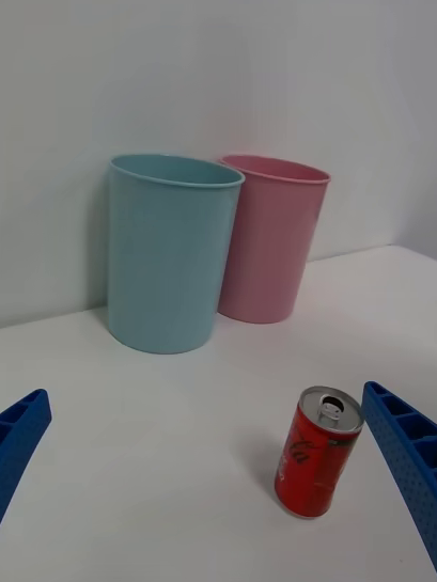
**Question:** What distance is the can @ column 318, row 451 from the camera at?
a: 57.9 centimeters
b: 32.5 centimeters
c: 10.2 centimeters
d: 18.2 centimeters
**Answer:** b

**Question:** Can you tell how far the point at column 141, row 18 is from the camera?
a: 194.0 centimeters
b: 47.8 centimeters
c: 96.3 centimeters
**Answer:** b

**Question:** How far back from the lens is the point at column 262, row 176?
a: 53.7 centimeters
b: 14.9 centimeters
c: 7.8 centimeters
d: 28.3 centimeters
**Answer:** a

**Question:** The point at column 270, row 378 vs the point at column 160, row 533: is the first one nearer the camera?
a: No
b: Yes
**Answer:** a

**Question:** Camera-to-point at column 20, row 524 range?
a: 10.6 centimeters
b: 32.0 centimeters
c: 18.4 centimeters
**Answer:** b

